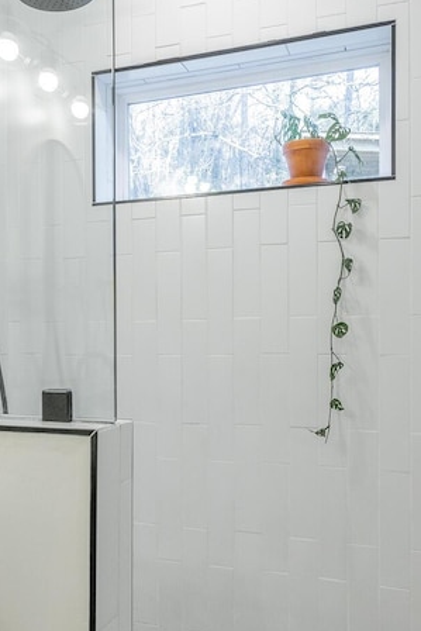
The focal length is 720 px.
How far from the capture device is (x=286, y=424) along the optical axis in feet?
6.59

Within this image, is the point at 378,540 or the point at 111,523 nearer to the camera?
the point at 111,523

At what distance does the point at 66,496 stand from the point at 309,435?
1034mm

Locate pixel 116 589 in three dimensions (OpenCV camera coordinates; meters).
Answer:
(-0.15, 0.44, 1.14)

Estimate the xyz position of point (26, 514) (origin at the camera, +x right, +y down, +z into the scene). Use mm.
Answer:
(-289, 312, 1098)

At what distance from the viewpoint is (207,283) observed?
210 centimetres

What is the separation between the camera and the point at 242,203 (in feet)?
6.78

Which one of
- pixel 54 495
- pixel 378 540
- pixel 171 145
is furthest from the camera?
pixel 171 145

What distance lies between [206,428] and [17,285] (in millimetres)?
1006

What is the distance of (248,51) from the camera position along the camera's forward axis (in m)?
2.12

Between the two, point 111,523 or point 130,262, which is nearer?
point 111,523

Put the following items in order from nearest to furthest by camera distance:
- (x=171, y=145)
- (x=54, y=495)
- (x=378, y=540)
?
(x=54, y=495) → (x=378, y=540) → (x=171, y=145)

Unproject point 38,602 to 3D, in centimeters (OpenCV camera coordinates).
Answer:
(-27, 45, 109)

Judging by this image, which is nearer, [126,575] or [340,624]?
[126,575]

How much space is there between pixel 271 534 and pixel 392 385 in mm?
541

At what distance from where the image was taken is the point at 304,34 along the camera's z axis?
2.04 m

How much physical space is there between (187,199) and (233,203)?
0.14m

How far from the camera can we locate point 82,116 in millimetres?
1231

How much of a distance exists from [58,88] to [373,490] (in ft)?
4.29

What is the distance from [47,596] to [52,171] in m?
0.69

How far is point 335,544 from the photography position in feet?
6.40

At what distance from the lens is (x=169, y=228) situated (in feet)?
7.04

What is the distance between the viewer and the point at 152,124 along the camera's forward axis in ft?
7.58
